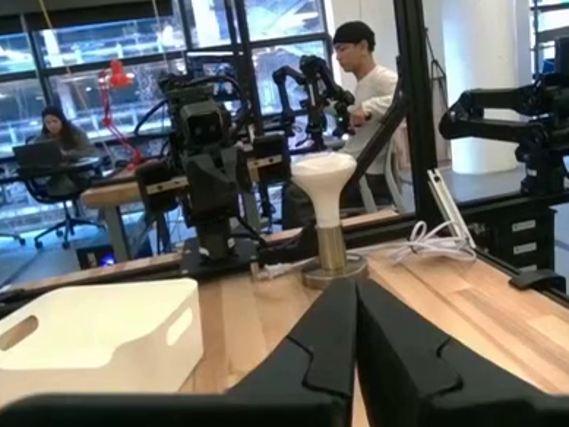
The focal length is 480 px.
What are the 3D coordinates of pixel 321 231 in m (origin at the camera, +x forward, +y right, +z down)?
(0.657, 0.051, 0.025)

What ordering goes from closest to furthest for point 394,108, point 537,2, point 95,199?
1. point 394,108
2. point 95,199
3. point 537,2

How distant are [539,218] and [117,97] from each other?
4086 mm

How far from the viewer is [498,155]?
4.241m

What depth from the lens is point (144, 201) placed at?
0.576 meters

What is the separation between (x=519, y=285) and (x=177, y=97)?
1.620 feet

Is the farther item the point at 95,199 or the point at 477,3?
the point at 477,3

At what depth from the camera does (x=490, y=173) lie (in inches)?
168.26

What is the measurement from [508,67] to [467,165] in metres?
0.939

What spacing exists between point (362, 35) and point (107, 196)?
4.536 feet

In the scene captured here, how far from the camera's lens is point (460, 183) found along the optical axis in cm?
422.9

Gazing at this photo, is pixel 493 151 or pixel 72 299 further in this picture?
pixel 493 151

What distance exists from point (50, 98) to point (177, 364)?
4.453 metres

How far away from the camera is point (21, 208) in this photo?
177.48 inches

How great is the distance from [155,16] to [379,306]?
4.561 metres

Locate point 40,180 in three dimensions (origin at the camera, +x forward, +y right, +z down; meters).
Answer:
(4.070, -2.039, -0.275)

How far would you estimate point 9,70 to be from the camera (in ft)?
13.890

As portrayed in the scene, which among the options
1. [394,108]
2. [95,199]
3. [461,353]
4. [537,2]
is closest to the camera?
[461,353]

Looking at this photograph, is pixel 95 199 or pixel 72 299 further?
pixel 95 199

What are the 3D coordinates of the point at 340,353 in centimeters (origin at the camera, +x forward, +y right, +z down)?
(6.9, 0.8, 2.0)

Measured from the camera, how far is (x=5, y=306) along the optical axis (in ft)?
2.433

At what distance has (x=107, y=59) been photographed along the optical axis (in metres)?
4.274

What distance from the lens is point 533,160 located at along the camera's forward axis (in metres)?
0.835
